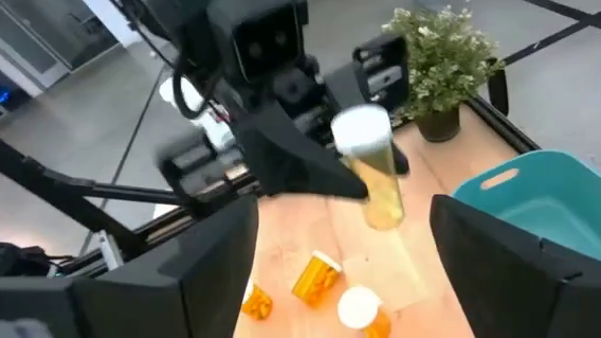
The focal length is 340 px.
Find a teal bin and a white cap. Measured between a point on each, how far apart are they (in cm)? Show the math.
Teal bin: at (543, 191), depth ~ 41.9 cm
White cap: at (362, 124), depth ~ 15.6 cm
Offset across the image ~ 27.3 cm
Depth offset = 41.9 - 15.6 = 26.3 cm
Total distance = sqrt(offset across the image**2 + depth offset**2) = sqrt(27.3**2 + 26.3**2) = 37.9 cm
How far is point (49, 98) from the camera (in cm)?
514.7
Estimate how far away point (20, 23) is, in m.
4.43
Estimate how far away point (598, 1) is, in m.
1.87
